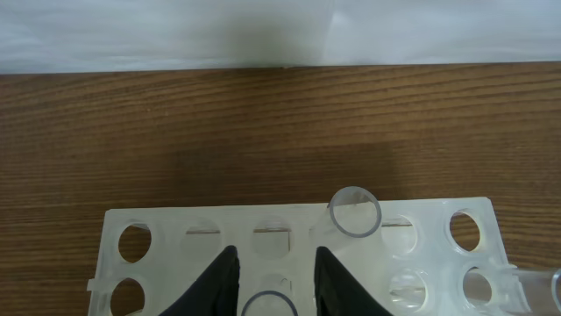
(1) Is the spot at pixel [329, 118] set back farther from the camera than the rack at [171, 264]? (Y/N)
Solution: Y
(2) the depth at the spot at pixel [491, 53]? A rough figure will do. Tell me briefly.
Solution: The spot at pixel [491, 53] sits 26 cm from the camera.
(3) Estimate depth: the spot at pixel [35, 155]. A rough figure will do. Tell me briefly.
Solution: Along the camera's viewing axis, the spot at pixel [35, 155] is 24 cm out.
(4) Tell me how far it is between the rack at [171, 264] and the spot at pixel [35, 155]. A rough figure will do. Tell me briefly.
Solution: The rack at [171, 264] and the spot at pixel [35, 155] are 20 cm apart.
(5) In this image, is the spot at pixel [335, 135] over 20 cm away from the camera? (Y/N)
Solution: Y
